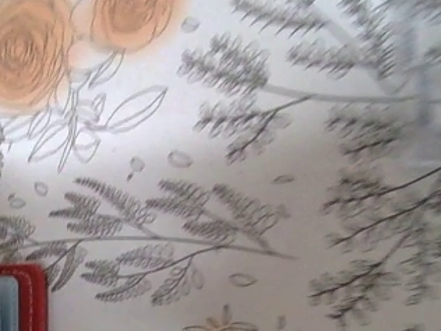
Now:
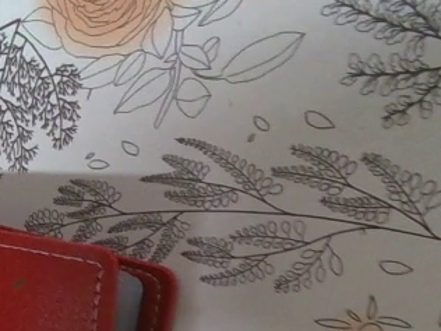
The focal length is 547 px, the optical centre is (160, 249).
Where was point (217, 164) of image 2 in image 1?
[105, 199]
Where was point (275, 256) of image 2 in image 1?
[151, 274]
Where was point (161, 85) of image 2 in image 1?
[62, 136]
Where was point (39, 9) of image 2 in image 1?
out of view
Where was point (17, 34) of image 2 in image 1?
out of view
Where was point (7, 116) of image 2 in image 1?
out of view
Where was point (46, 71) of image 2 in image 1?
out of view
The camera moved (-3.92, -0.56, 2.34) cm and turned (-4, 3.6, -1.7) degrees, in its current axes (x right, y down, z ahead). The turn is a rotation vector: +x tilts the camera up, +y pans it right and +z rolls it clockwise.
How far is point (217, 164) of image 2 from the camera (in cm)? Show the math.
In image 1: (105, 199)
Lens distortion: small
Without the rotation = (105, 199) rotated by (4, -3.6, 1.7) degrees = (71, 157)
Shift in x = 71 − 217 = -146 px
Pixels from centre = 71 − 160 = -89 px
Depth = (focal length × move right − pixels from centre × move ahead) / shift = (547 × (-3.92) − (-89) × 2.34) / (-146) = (-2144.24 − (-208.26)) / (-146) = -1935.98 / (-146) = 13.3 cm
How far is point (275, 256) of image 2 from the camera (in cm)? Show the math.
In image 1: (151, 274)
Lens distortion: small
Without the rotation = (151, 274) rotated by (4, -3.6, 1.7) degrees = (116, 235)
Shift in x = 116 − 275 = -159 px
Pixels from centre = 116 − 160 = -44 px
Depth = (focal length × move right − pixels from centre × move ahead) / shift = (547 × (-3.92) − (-44) × 2.34) / (-159) = (-2144.24 − (-102.96)) / (-159) = -2041.28 / (-159) = 12.8 cm
